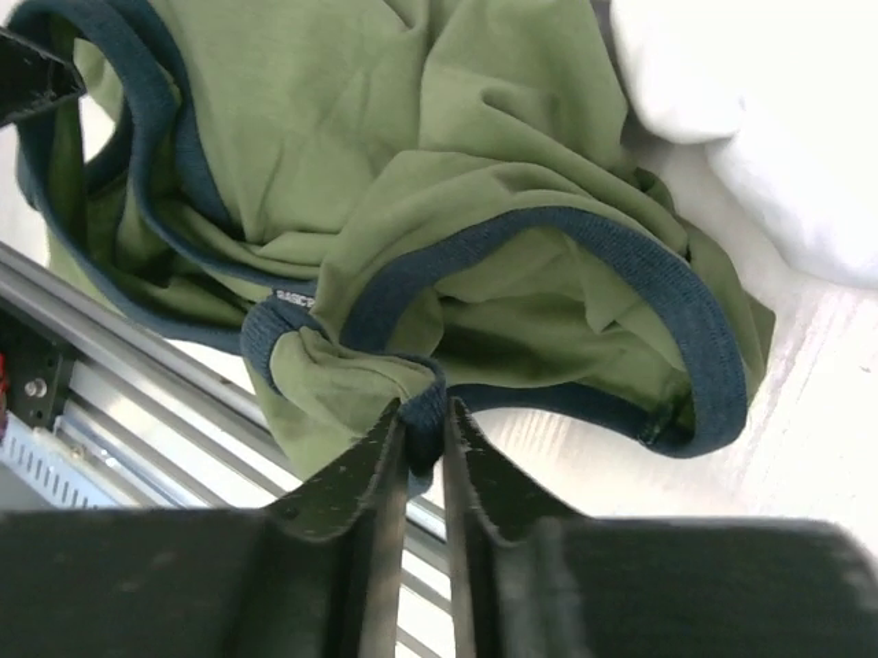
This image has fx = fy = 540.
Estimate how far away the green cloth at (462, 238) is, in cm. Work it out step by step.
Real span ≈ 25.2 cm
Opposite edges: (52, 238), (709, 238)
Span in pixels = 709 − 52 = 657 px
Depth = focal length × real span / span in pixels = 540 × 25.2 / 657 = 20.7 cm
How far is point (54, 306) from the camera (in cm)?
37.6
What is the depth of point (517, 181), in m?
0.154
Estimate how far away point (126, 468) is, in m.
0.350
